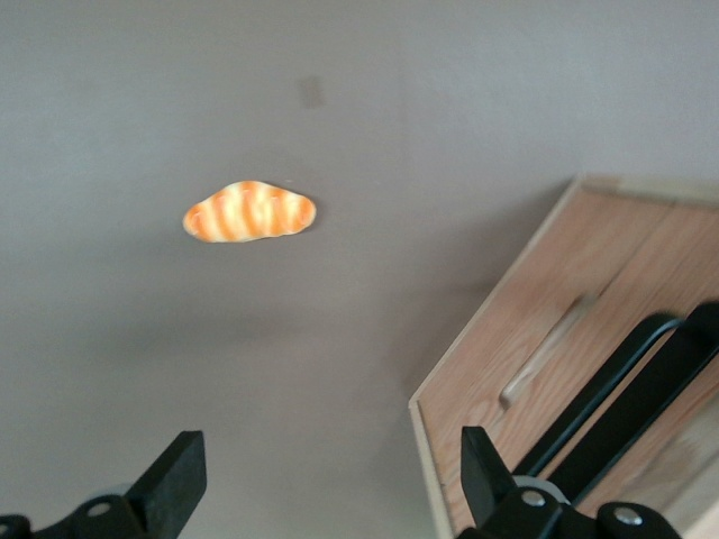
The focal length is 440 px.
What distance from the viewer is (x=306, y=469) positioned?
57.0 cm

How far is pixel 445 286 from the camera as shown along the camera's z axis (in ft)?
1.659

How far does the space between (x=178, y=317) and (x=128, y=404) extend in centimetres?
13.7

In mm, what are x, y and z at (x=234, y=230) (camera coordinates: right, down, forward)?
(-134, -47, 453)

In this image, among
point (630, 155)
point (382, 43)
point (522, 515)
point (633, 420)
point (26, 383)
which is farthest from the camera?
point (26, 383)

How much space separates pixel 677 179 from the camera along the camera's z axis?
47.9 cm

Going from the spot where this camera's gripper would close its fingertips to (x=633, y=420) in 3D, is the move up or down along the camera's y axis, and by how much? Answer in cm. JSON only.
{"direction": "down", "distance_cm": 3.4}

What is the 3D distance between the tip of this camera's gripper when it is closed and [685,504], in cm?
19.1

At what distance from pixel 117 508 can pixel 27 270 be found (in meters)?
0.505

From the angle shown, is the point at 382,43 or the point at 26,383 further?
the point at 26,383

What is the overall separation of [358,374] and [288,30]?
384mm

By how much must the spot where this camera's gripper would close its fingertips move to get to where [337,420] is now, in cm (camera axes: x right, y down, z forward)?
(-2.0, 13.1, 38.7)

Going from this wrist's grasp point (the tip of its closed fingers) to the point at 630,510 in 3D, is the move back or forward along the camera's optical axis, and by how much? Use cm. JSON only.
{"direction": "back", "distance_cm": 6.8}

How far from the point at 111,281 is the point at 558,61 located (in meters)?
0.539

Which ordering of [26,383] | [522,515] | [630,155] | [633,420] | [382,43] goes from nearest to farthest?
1. [522,515]
2. [633,420]
3. [382,43]
4. [630,155]
5. [26,383]

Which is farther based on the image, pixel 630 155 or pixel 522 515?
pixel 630 155

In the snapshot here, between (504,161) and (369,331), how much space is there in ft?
0.803

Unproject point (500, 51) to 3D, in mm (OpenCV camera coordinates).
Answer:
(140, -229, 440)

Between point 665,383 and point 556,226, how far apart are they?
0.237 metres

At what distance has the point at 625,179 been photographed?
15.63 inches

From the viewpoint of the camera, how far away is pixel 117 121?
447 millimetres

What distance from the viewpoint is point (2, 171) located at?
0.458 meters

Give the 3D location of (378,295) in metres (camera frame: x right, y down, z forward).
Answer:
(0.018, 0.023, 0.506)

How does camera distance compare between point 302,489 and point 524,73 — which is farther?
point 302,489

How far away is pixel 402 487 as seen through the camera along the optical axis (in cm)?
58.2

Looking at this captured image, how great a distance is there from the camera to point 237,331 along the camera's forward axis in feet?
1.686

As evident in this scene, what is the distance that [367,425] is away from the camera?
55.3 cm
